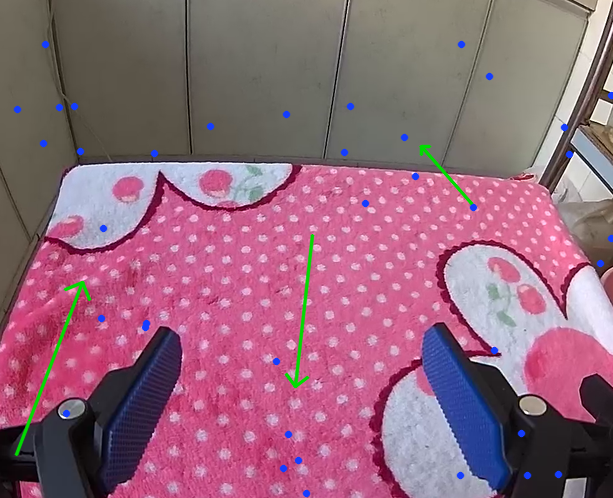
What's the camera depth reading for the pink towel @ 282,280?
~27.8 cm.
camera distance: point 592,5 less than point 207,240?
No.
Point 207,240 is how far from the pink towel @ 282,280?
~6.9 cm.
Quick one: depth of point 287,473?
~18.6 cm.
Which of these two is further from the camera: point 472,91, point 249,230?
Point 472,91.
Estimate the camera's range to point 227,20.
~80.3 cm.
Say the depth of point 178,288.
~26.2 cm.
